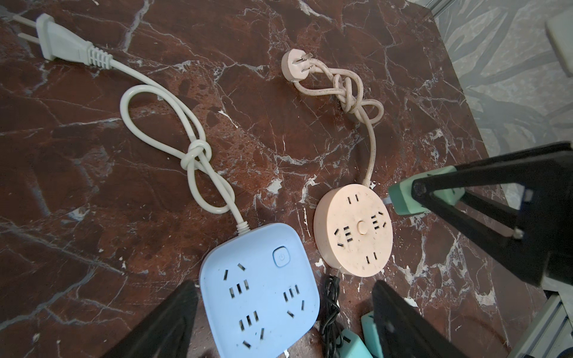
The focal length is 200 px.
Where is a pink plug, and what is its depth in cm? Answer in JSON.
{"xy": [295, 66], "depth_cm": 25.8}
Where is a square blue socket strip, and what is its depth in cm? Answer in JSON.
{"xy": [260, 294], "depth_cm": 17.5}
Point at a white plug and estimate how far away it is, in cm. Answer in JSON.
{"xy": [59, 40], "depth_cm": 16.6}
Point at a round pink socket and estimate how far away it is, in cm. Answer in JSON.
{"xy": [353, 229], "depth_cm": 23.4}
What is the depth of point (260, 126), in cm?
24.9
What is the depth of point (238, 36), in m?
0.267
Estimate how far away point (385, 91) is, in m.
0.373
